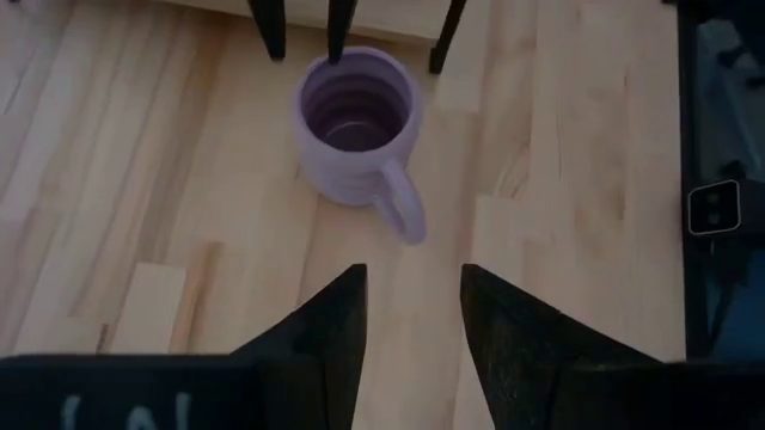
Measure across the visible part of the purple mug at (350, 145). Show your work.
Real size: about 7.3 cm
Endpoints: (300, 147), (413, 144)
Size in the image = sqrt((413 - 300)^2 + (147 - 144)^2) = 113 px
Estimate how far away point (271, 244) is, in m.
0.326
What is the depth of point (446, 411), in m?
0.309
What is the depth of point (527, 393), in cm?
6.8
